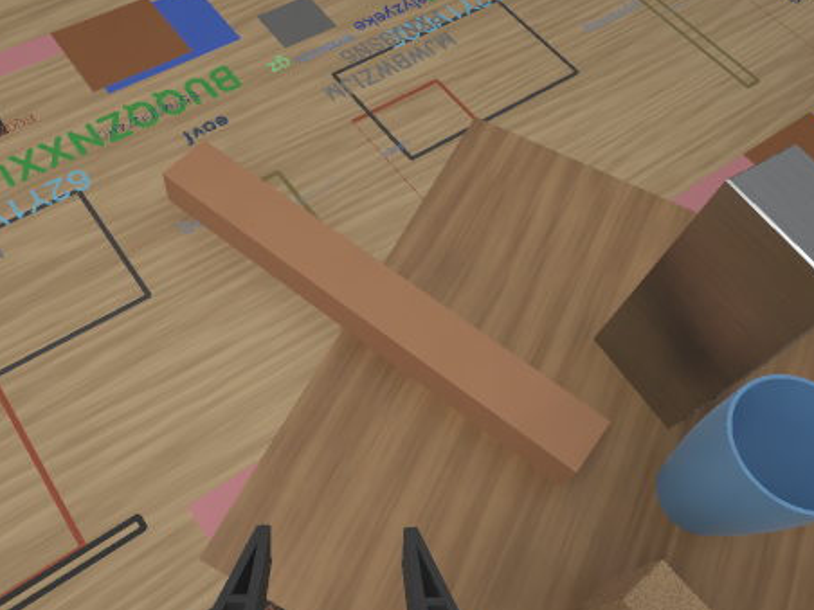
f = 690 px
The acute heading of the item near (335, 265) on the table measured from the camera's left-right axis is 36°.
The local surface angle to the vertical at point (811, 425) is 3°.
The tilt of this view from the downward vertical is 32°.
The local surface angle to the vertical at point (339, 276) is 90°.
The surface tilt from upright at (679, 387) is 0°.
